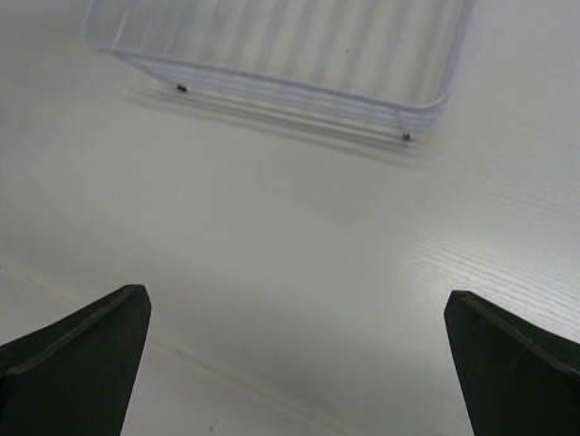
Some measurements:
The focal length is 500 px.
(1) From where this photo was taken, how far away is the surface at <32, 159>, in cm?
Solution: Roughly 55.4 centimetres.
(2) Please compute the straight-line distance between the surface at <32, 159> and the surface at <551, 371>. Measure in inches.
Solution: Roughly 22.8 inches.
